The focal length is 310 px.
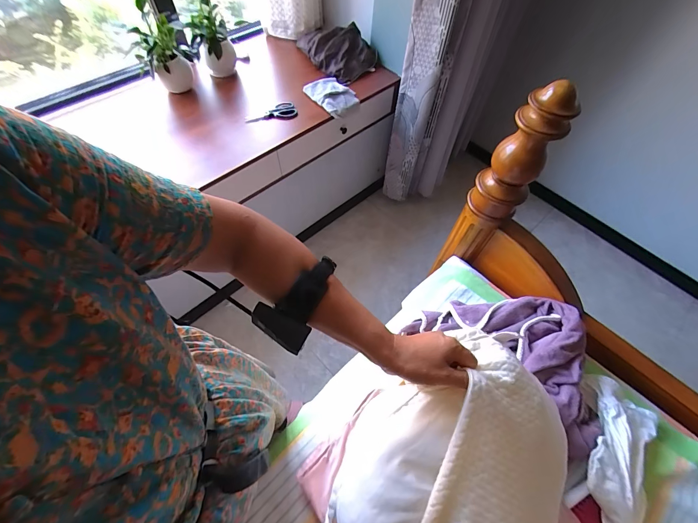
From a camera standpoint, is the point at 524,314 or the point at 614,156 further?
the point at 614,156

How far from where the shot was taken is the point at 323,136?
123.6cm

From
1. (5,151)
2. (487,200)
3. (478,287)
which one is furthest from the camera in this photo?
(478,287)

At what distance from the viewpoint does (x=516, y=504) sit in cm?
36.7

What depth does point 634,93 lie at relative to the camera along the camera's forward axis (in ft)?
5.11

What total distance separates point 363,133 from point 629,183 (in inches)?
60.74

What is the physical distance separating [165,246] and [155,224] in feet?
0.07

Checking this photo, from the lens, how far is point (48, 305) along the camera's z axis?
0.615 ft

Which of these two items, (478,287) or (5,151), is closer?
(5,151)

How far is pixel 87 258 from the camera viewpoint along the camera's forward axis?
0.21 m

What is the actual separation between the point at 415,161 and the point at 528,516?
142.5cm

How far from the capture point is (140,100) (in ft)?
4.21

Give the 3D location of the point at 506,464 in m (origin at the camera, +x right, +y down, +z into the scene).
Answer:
(0.189, 0.243, 0.373)

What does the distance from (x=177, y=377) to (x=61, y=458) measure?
0.303 ft

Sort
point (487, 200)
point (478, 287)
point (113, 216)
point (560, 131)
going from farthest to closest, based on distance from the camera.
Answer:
1. point (478, 287)
2. point (487, 200)
3. point (560, 131)
4. point (113, 216)

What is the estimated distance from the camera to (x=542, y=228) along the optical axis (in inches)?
68.86

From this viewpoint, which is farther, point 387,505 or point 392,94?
point 392,94

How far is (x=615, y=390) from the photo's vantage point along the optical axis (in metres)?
0.69

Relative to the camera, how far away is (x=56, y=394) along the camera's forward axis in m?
0.20

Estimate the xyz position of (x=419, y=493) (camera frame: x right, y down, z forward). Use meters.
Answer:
(0.084, 0.273, 0.368)

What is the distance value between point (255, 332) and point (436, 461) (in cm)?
116.4

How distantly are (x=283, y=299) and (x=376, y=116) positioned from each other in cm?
127.4

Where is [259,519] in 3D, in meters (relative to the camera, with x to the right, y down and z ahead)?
(-0.172, 0.500, 0.607)
